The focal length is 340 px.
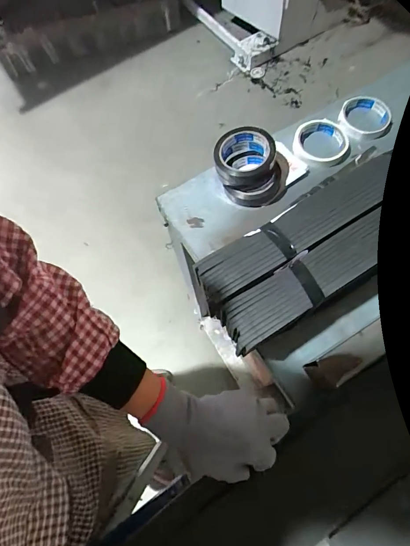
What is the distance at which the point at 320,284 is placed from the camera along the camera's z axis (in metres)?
0.41

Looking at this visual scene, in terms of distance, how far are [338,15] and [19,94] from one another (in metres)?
1.79

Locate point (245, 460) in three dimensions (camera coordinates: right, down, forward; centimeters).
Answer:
(4.1, 19.4, 35.4)

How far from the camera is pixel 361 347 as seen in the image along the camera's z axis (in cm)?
41.4

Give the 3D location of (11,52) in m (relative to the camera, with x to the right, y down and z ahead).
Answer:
(-1.027, -1.175, 1.829)

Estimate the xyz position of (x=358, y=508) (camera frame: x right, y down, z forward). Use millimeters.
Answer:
(167, 256, 375)

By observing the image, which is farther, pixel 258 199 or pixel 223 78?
pixel 223 78

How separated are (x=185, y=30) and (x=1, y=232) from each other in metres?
2.06

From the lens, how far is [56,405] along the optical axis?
0.41 metres

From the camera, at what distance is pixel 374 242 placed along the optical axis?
0.43 m

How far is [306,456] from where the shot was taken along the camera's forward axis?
41.9 centimetres

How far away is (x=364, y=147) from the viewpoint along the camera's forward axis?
616 mm

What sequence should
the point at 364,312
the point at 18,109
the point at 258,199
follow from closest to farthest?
the point at 364,312 → the point at 258,199 → the point at 18,109

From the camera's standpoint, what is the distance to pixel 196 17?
1.77 metres

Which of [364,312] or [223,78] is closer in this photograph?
[364,312]

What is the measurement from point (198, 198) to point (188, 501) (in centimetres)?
45.0

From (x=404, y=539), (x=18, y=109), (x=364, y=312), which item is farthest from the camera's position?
(x=18, y=109)

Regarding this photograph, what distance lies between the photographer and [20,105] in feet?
6.76

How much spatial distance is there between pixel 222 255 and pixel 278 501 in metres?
0.30

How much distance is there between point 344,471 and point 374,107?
609 mm

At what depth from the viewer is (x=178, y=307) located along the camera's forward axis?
54.43 inches

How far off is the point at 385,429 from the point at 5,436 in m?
0.39

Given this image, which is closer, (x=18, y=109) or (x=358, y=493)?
(x=358, y=493)
